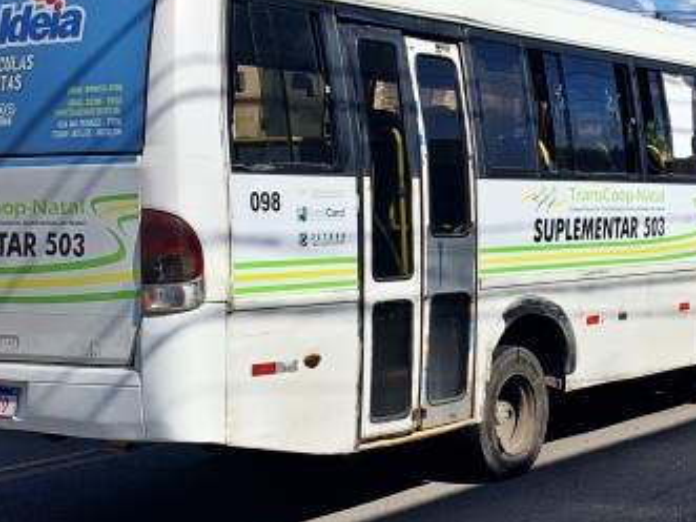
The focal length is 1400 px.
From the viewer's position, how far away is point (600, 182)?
371 inches

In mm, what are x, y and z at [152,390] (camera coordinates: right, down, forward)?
(-859, 567, 6189)

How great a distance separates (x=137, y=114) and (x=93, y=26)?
0.54m

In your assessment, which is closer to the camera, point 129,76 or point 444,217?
point 129,76

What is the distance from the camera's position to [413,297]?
7.50m

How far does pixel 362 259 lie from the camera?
711 cm

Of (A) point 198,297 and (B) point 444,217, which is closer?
(A) point 198,297

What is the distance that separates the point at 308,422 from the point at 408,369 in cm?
92

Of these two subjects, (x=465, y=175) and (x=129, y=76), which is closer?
(x=129, y=76)

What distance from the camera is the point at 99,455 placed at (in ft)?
30.7

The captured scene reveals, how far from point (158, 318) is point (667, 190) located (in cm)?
526

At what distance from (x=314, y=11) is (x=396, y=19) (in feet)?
2.47

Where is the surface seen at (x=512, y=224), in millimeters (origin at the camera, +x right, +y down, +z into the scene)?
(982, -221, 8385)

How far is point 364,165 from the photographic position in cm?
714

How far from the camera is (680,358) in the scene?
10452 millimetres

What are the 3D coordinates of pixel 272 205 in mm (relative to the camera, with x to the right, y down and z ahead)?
(-353, -260, 6535)

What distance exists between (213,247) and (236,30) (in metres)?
1.05

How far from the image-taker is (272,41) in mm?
6682

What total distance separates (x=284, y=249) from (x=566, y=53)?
3363mm

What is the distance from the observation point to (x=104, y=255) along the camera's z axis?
20.7 feet

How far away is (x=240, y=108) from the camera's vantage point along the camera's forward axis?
6.44 m
